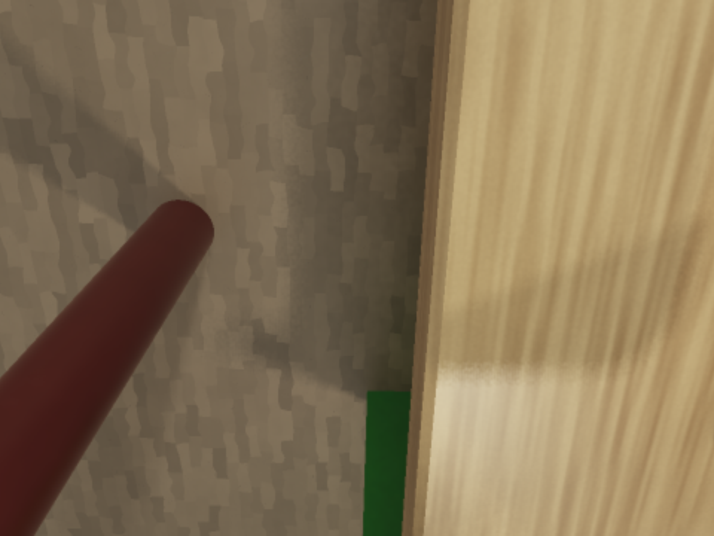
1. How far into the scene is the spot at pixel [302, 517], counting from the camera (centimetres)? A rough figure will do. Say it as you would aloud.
One hundred sixteen centimetres.
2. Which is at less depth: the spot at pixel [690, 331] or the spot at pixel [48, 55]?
The spot at pixel [690, 331].
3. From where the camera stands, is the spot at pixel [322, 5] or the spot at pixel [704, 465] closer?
The spot at pixel [704, 465].
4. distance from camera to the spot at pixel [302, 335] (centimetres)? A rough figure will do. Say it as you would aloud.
One hundred centimetres.
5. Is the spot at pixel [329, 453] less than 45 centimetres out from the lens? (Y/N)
N.
